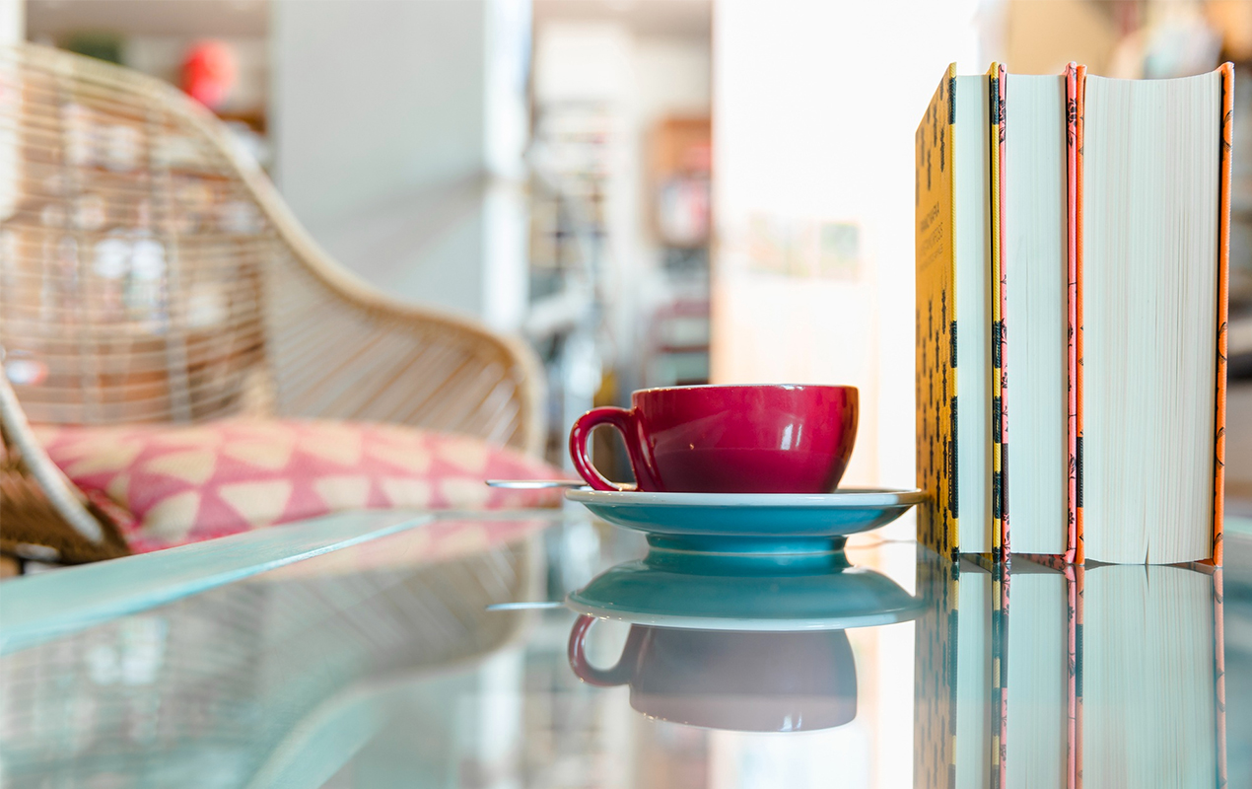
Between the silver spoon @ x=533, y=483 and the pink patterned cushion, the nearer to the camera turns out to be the silver spoon.
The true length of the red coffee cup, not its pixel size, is 126 mm.
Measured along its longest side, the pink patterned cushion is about 393 mm.
